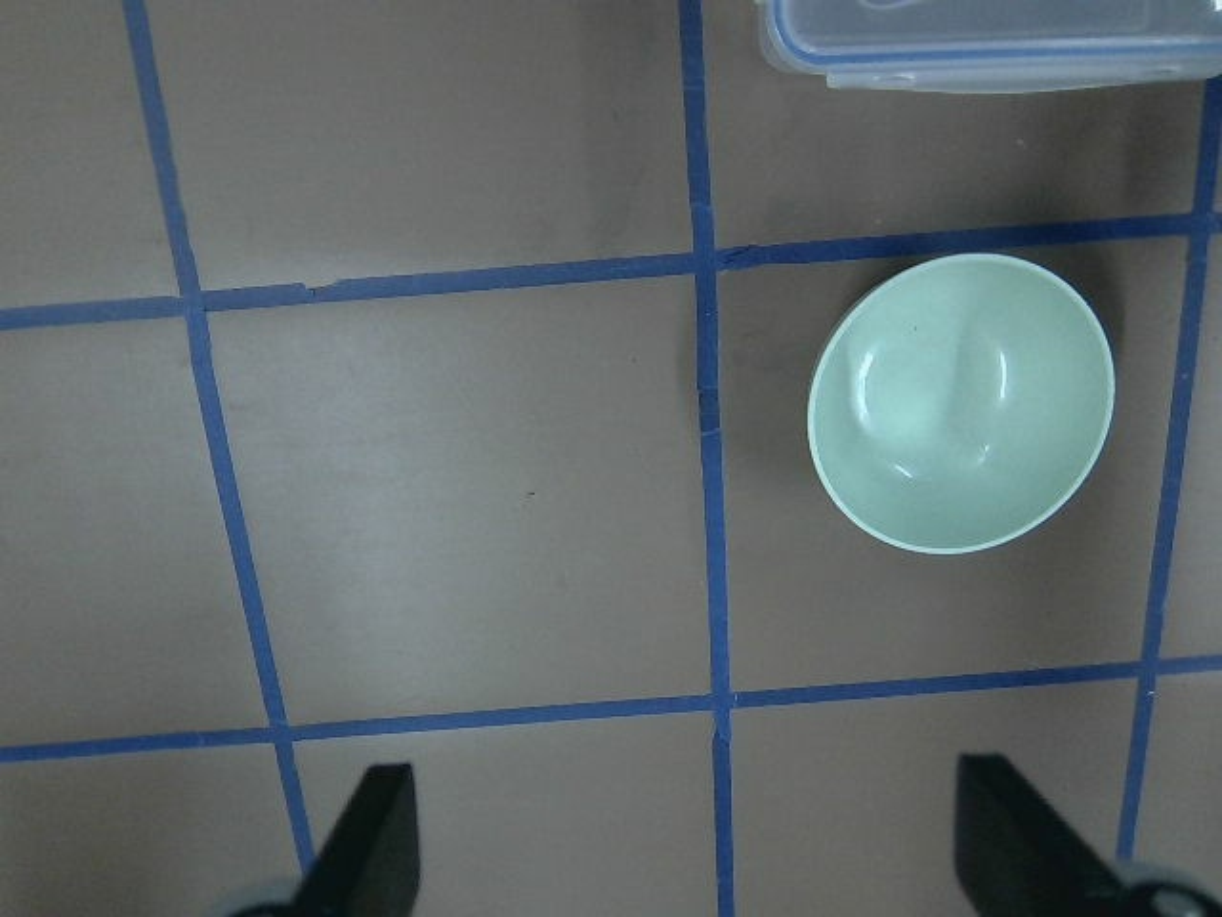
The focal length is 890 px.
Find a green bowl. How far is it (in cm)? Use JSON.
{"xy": [965, 383], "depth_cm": 43.7}
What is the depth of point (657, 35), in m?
0.393
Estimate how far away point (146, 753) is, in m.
0.497
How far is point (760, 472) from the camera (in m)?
0.454
